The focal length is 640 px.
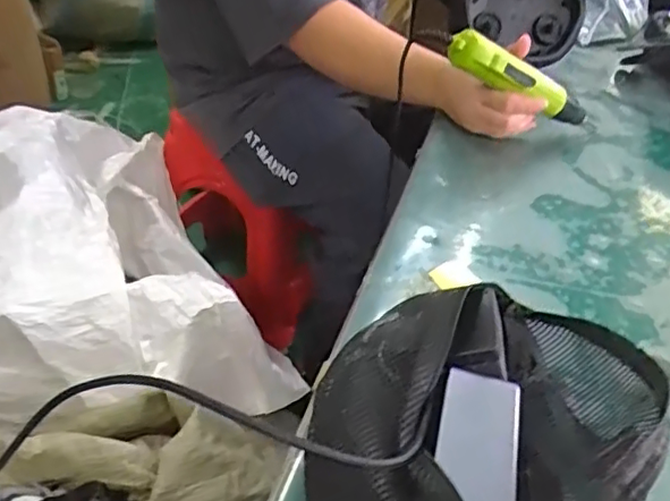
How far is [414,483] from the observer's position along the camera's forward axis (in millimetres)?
353

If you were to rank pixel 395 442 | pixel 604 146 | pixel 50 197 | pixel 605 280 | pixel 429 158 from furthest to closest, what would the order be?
1. pixel 50 197
2. pixel 604 146
3. pixel 429 158
4. pixel 605 280
5. pixel 395 442

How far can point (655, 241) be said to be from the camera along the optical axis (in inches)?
26.99

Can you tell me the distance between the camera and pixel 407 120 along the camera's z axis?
89.2cm

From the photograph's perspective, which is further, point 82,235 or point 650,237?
point 82,235

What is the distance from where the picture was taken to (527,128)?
0.835 metres

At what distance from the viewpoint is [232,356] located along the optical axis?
2.982ft

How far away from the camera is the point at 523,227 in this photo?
26.67 inches

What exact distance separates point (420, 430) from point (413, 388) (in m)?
0.030

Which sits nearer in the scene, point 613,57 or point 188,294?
point 188,294

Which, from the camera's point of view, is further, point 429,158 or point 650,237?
point 429,158

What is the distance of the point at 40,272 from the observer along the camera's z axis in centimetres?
85.2

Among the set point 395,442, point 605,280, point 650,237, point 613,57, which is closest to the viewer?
point 395,442

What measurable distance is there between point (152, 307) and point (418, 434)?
544 millimetres

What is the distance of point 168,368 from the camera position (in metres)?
0.865

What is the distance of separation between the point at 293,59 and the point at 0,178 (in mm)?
540

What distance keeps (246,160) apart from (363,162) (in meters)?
0.237

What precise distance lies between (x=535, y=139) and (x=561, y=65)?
1.069ft

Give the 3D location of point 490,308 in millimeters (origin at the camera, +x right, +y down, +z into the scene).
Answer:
(112, 42, 466)

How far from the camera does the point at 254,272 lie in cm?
147.0

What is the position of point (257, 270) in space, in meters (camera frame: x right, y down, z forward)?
(-0.173, 0.045, 1.440)

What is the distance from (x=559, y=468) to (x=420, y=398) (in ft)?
0.327

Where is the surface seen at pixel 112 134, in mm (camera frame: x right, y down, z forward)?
(-444, -232, 1274)
